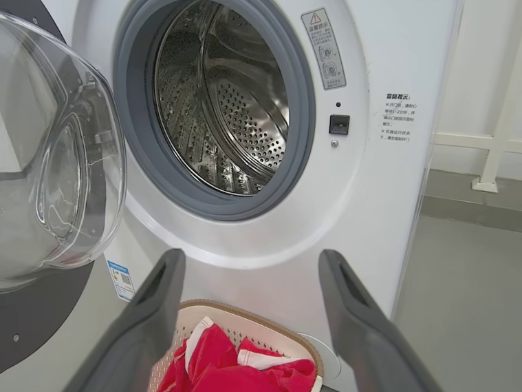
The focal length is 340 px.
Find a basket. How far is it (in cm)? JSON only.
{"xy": [243, 326], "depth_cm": 62.1}
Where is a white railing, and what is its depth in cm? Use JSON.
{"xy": [499, 145], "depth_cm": 108.1}
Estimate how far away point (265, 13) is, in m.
0.39
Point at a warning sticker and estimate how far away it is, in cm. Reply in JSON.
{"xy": [316, 21], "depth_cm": 36.8}
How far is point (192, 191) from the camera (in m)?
0.62
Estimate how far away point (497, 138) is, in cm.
107.7
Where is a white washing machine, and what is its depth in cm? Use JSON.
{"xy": [264, 129], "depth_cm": 87.6}
